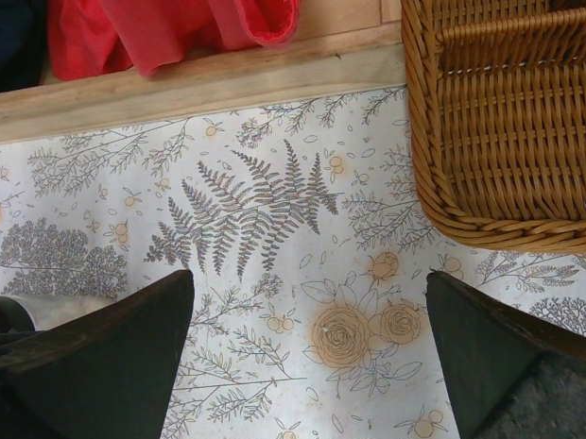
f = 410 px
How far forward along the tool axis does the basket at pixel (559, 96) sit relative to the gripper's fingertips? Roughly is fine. That'd be 16 cm.
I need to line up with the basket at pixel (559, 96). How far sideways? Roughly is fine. That's 16 cm to the right.
